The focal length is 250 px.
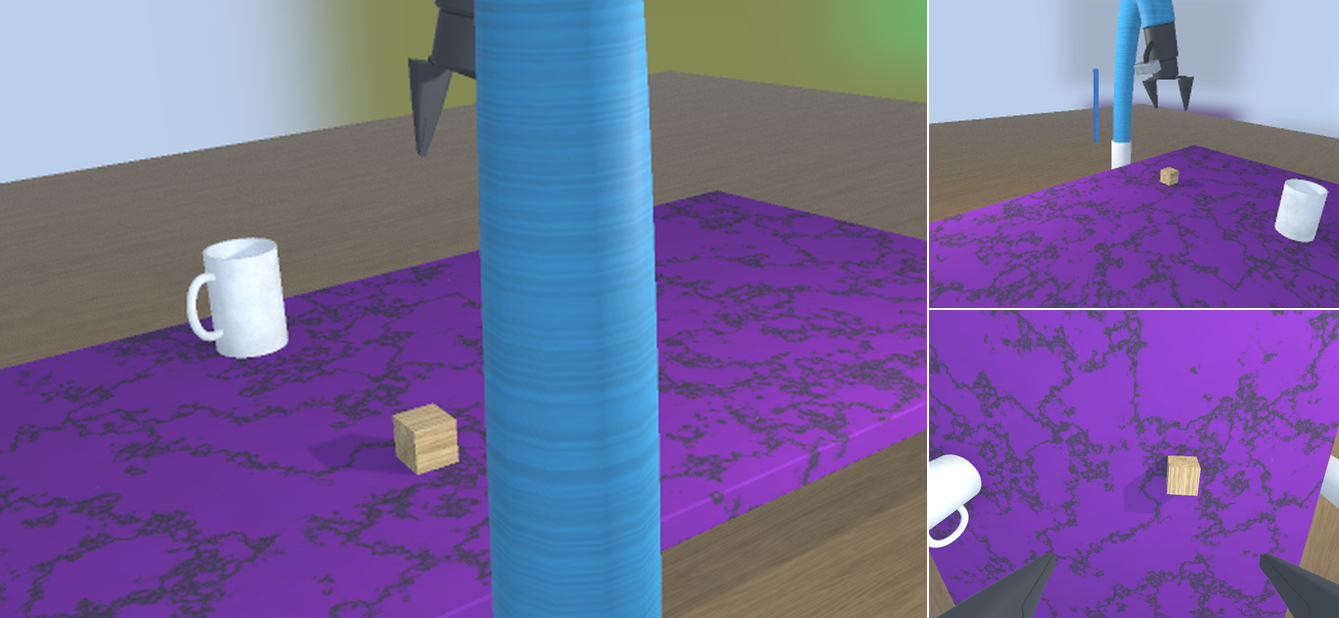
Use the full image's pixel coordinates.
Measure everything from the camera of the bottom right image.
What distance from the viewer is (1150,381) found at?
31.4 centimetres

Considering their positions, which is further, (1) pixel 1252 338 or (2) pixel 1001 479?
(2) pixel 1001 479

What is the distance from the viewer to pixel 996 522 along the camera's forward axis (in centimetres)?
43.2

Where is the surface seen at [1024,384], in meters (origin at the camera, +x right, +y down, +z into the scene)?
(-0.147, -0.107, 0.331)

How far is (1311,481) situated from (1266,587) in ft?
0.683

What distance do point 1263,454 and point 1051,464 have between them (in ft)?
1.003

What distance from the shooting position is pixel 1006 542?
0.450m

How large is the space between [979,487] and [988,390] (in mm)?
160

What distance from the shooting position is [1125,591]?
46.9 centimetres

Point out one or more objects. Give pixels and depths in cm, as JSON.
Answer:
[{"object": "cube", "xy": [1183, 475], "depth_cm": 31.8}, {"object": "mug", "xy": [950, 492], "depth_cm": 34.3}]

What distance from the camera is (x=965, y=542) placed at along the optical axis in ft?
1.506

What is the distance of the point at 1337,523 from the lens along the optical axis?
104.5 centimetres

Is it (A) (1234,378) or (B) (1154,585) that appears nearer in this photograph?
(A) (1234,378)

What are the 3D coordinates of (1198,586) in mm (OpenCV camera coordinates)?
(116, 221, 445)

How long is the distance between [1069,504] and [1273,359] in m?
0.348

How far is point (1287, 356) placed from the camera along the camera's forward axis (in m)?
0.288

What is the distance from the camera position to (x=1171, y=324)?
0.287 metres

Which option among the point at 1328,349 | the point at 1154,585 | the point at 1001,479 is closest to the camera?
the point at 1328,349
